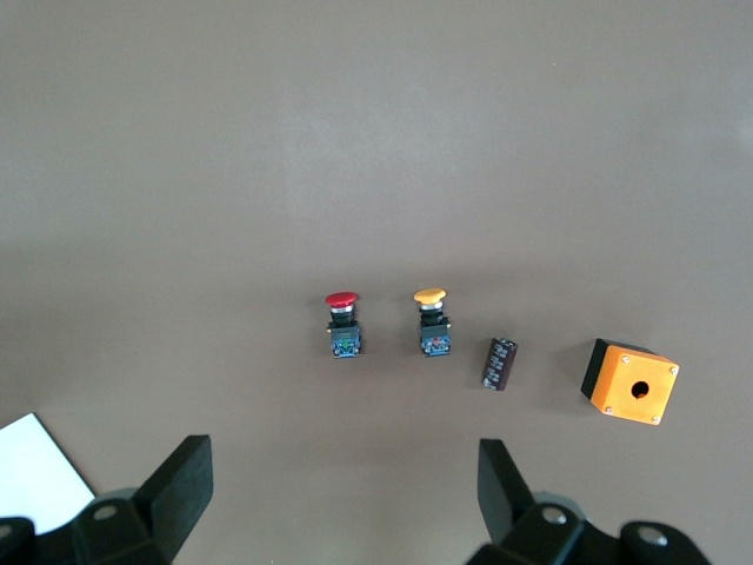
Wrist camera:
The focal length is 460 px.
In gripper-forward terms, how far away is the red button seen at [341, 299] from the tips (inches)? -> 16 inches from the fingertips.
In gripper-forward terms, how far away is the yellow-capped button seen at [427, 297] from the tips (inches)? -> 15 inches from the fingertips.
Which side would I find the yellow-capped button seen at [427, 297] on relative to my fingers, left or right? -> The answer is right.
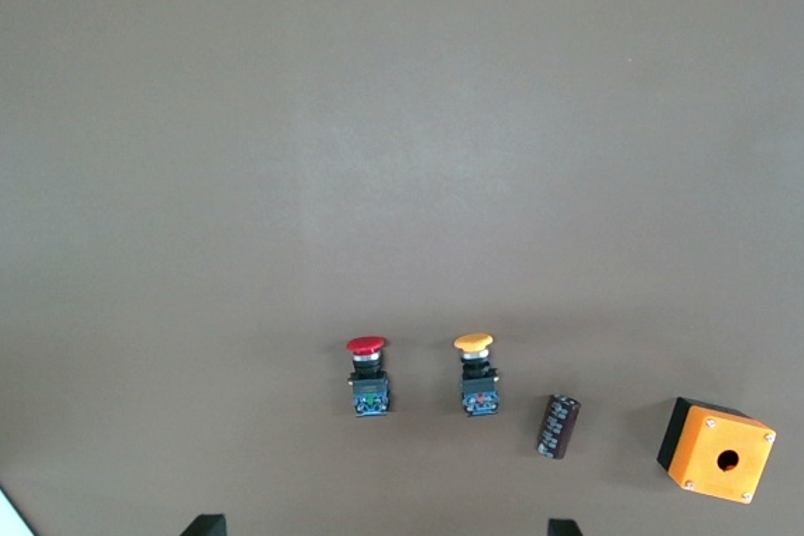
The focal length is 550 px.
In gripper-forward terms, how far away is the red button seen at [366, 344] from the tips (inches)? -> 15 inches from the fingertips.
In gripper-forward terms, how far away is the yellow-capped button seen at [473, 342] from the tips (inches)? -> 15 inches from the fingertips.
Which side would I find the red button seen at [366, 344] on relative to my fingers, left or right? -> The answer is left.
